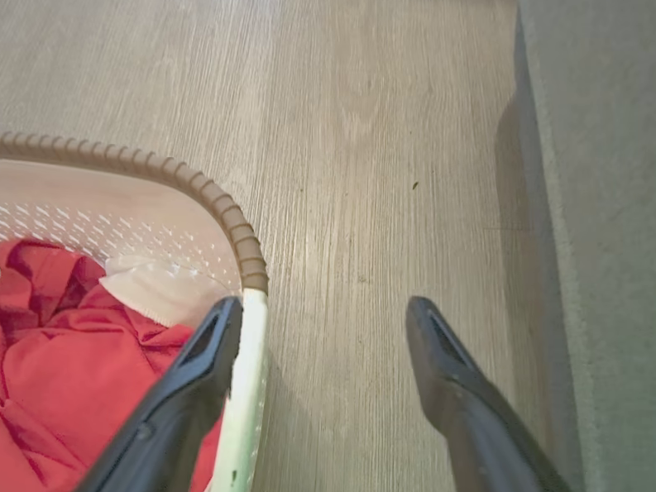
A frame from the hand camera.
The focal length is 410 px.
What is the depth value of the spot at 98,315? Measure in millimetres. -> Approx. 255 millimetres.
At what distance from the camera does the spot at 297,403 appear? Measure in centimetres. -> Approx. 28.9 centimetres.
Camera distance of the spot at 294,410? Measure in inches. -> Approx. 11.3 inches.
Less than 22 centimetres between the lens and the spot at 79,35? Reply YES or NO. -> NO.
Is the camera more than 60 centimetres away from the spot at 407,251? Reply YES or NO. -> NO.
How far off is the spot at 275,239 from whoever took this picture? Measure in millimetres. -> Approx. 335 millimetres.
